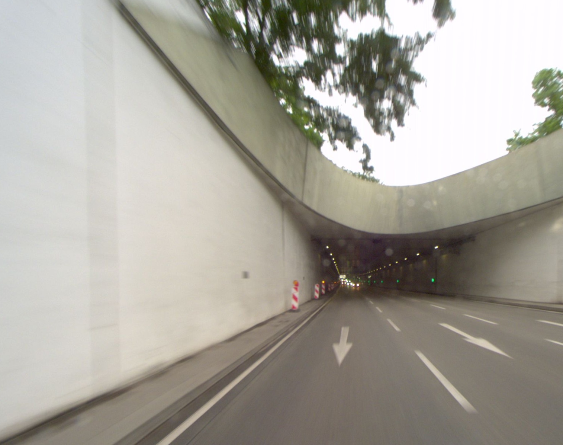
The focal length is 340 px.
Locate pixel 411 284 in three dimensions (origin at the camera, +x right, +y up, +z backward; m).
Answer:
(19.50, -8.99, -47.88)

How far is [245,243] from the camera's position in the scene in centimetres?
1045

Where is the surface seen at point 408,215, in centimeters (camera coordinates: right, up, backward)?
(947, 68, -2447)

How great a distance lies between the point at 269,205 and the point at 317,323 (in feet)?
16.0

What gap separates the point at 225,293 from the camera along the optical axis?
853 centimetres

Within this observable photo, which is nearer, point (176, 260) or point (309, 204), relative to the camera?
point (176, 260)

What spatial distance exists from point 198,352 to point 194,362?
20 centimetres

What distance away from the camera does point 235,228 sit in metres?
9.76

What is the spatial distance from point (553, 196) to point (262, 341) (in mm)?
14296

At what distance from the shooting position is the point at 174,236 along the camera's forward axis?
21.3 ft

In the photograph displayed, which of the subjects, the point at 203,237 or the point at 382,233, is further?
the point at 382,233

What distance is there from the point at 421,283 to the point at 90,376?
140 ft

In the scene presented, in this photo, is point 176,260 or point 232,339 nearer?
point 176,260

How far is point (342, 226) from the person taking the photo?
71.3 ft

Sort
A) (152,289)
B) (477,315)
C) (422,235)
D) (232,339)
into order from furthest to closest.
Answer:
(422,235)
(477,315)
(232,339)
(152,289)

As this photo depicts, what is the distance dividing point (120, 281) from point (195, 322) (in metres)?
2.19

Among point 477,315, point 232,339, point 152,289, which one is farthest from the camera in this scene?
point 477,315

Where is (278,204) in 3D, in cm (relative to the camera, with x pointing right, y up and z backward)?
(-5, 74, -1519)

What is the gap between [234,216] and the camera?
9606 mm

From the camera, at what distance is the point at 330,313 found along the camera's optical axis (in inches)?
639

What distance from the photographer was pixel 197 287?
7174 millimetres

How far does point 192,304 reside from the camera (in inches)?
268

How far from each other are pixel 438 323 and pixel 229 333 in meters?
7.42
